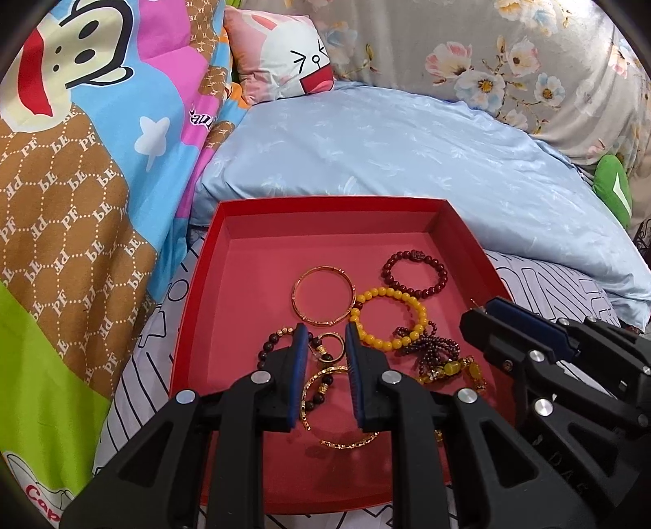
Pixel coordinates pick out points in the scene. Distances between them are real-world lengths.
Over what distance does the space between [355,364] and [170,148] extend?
298 mm

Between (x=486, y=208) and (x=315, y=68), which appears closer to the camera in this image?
(x=486, y=208)

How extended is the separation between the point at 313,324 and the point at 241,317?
0.06 m

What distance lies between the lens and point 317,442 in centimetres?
13.5

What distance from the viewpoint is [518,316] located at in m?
0.10

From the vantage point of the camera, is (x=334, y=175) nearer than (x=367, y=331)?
No

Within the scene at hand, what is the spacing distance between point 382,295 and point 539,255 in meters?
0.26

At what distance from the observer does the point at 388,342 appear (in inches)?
7.00

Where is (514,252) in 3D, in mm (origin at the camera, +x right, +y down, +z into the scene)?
(249, -17, 260)

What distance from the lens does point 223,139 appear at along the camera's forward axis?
1.146ft

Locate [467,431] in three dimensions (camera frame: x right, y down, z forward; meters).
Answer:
(0.038, 0.044, 0.047)

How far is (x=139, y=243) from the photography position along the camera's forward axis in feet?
0.62

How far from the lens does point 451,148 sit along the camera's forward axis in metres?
0.41

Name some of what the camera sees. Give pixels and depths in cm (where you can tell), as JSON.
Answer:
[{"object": "red tray", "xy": [195, 285], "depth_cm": 16.4}, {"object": "gold bangle", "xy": [324, 301]}]

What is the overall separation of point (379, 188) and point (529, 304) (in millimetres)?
226

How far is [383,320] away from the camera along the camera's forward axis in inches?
7.93

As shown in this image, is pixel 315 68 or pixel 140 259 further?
pixel 315 68

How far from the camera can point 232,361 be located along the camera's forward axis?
170mm
